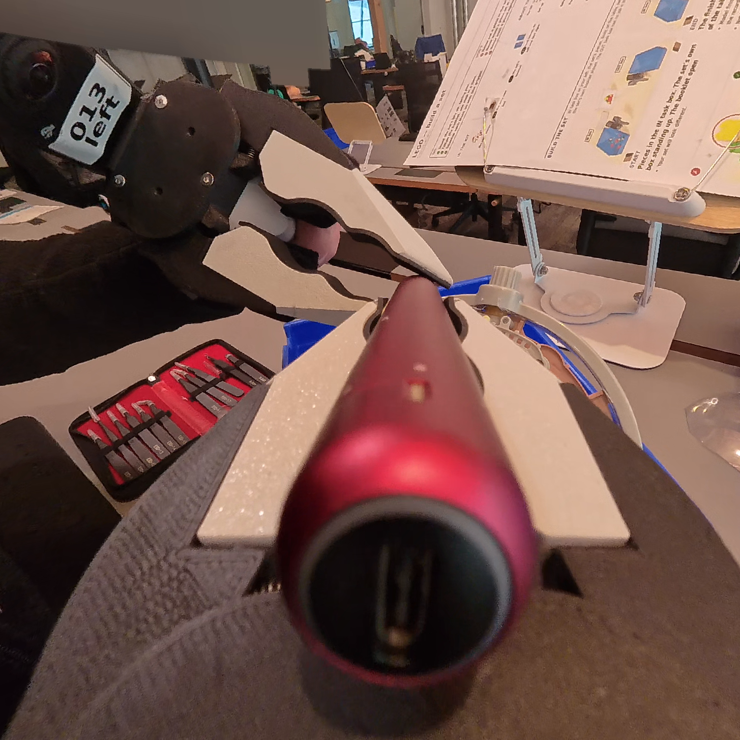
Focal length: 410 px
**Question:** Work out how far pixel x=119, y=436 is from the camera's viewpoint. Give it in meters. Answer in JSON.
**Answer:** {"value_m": 0.474}

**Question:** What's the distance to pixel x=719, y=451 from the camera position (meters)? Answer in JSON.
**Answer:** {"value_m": 0.316}

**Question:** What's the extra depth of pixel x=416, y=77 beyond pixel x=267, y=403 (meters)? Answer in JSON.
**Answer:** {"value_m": 3.694}

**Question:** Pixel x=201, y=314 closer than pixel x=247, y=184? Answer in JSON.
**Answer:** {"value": false}

